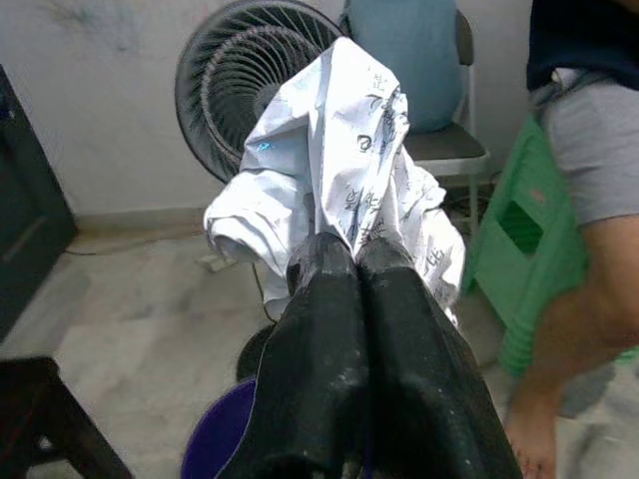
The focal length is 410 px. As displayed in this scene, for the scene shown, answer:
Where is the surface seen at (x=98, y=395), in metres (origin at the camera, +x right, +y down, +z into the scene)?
(-0.506, 0.366, 0.929)

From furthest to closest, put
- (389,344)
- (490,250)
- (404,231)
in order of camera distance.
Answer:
(490,250) > (404,231) > (389,344)

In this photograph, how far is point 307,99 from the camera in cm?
11.5

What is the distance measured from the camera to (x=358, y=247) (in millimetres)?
94

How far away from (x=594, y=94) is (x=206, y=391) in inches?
36.63

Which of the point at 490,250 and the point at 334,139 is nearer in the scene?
the point at 334,139

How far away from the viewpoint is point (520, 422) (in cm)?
80.2

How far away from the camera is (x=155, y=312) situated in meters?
1.127

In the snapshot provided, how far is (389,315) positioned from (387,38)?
1.171 metres

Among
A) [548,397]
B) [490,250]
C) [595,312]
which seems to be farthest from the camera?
[490,250]

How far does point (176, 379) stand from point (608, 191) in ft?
3.031

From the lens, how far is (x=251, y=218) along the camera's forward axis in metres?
0.114

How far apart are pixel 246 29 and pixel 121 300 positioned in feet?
3.074

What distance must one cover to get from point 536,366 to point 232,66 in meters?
0.759

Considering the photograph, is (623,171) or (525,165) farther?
(525,165)

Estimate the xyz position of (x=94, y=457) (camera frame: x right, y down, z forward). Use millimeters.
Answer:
(-338, 334, 612)

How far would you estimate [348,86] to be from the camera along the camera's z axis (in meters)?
0.110

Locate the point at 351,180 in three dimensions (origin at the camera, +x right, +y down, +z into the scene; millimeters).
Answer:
(8, -14, 104)

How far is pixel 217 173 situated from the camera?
561mm

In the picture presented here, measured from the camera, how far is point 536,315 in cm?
84.3

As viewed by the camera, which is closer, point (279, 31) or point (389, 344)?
point (389, 344)

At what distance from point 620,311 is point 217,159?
58.1cm

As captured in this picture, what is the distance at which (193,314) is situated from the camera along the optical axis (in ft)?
3.653
